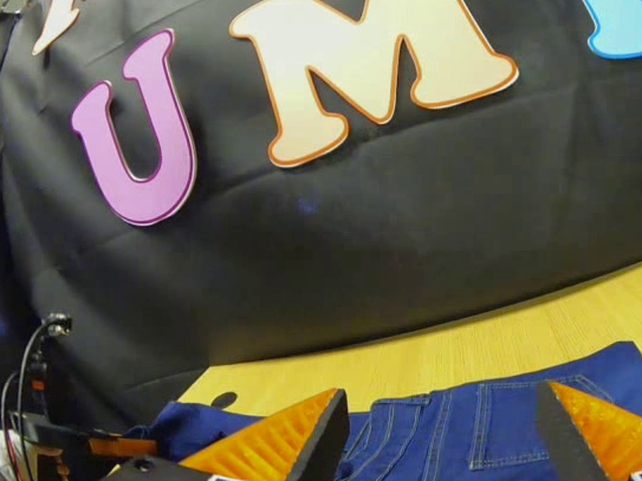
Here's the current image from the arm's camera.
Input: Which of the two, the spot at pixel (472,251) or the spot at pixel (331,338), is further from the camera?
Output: The spot at pixel (331,338) is farther.
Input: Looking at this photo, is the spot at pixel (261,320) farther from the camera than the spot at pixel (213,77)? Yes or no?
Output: Yes
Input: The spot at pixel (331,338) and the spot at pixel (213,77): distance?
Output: Straight line: 20.0 inches.
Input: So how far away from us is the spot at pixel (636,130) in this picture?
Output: I'd estimate 14.0 inches.
